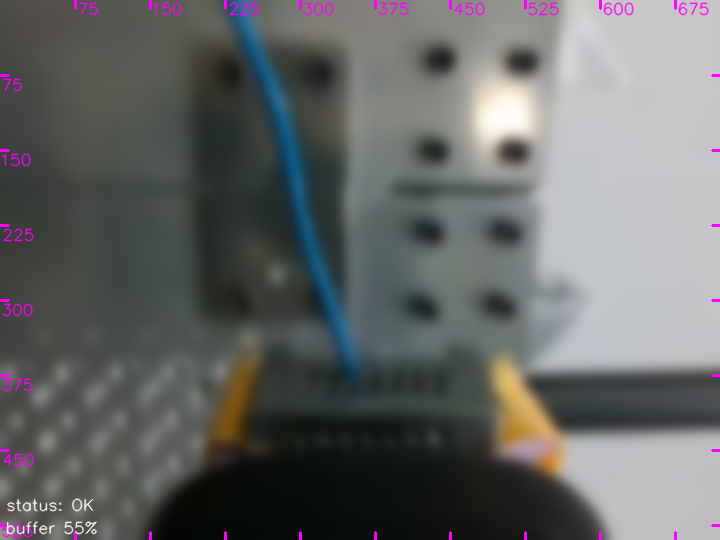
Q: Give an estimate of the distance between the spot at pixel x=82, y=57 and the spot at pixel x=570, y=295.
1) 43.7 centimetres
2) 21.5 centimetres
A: 2
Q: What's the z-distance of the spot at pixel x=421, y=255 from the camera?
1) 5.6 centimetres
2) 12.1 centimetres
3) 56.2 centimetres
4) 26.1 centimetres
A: 4
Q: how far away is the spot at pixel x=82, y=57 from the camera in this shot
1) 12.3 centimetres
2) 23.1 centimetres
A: 2
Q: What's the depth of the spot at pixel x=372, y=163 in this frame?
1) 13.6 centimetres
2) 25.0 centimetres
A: 2
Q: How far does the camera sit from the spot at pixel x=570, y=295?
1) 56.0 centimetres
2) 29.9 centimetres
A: 2
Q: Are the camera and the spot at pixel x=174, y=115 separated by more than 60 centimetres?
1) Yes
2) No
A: 2
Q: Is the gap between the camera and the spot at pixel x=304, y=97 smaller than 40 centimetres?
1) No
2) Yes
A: 2
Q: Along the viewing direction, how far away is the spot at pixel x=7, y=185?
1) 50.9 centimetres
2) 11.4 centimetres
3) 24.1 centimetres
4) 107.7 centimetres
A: 3
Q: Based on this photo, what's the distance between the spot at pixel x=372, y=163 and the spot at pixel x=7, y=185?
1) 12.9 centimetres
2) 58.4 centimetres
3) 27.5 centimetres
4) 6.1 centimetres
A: 1
